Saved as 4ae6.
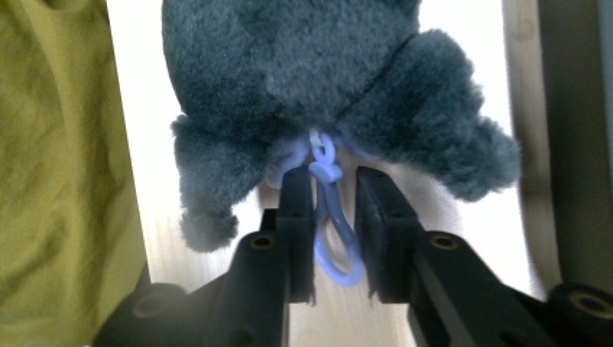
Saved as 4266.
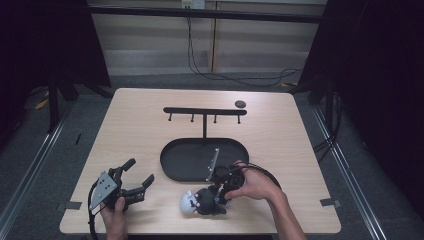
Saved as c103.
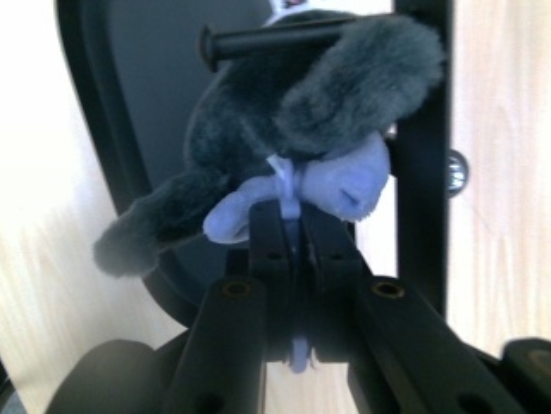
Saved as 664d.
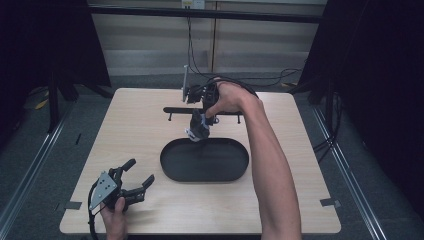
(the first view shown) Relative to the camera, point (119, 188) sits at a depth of 7.9 in.
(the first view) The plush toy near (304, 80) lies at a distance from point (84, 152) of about 6.7 in.
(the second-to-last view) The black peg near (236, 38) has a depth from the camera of 3.5 in.
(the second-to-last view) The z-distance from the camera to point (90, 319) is 11.8 in.
